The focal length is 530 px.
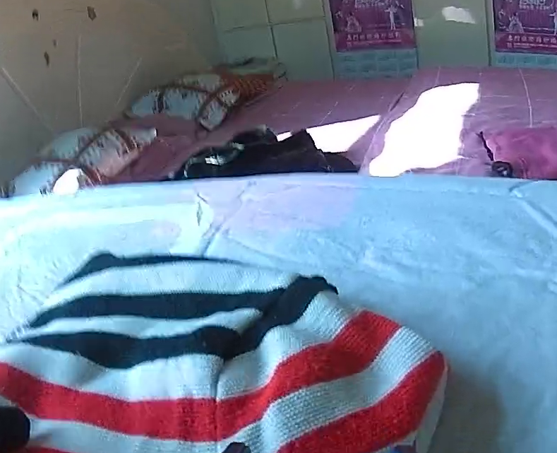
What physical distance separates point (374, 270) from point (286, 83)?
1919 mm

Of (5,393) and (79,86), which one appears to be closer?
(5,393)

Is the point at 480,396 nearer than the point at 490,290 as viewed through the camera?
Yes

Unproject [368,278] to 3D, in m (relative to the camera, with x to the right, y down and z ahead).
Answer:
(0.053, 0.030, 0.307)

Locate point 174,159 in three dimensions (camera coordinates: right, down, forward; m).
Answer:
(-0.301, -0.201, 1.516)

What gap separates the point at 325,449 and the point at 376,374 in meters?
0.04

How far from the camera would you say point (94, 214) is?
1.601 ft

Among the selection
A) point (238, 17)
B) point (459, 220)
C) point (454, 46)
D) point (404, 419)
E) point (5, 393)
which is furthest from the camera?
point (238, 17)

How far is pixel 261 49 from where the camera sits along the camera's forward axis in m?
2.63

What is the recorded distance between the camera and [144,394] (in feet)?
0.58

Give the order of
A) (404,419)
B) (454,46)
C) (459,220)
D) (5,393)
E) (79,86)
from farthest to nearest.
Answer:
1. (454,46)
2. (79,86)
3. (459,220)
4. (5,393)
5. (404,419)

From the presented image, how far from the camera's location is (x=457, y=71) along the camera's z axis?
183.1cm

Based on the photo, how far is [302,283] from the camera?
0.23 metres

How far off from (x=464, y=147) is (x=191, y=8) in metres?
1.81

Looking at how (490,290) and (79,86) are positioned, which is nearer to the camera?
(490,290)

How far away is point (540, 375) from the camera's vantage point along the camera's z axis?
21.4 centimetres

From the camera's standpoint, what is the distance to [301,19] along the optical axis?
8.147 ft

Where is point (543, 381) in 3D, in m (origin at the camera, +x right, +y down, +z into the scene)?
(0.121, 0.067, 0.211)

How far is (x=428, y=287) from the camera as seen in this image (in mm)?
288

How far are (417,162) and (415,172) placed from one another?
0.04 metres

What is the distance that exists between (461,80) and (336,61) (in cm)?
95.7

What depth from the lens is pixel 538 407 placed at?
0.654 feet

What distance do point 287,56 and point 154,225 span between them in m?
2.35
